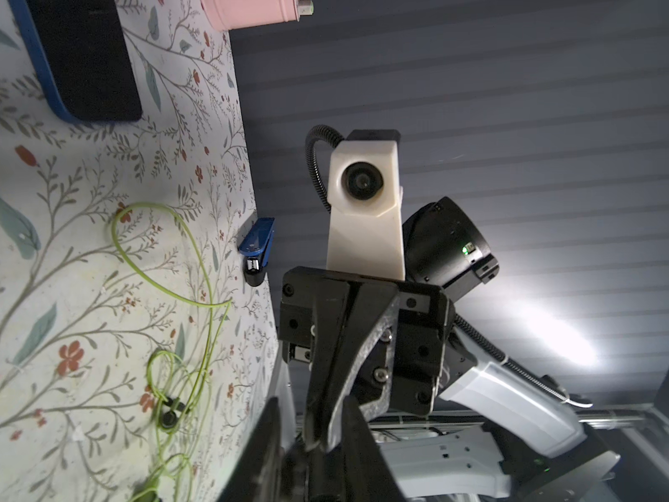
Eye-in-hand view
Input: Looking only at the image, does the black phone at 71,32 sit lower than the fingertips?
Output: no
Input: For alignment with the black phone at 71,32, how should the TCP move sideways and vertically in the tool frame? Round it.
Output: left 5 inches, up 5 inches
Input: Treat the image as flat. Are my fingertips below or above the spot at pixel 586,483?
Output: above
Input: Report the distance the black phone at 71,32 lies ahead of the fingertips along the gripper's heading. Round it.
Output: 5 inches
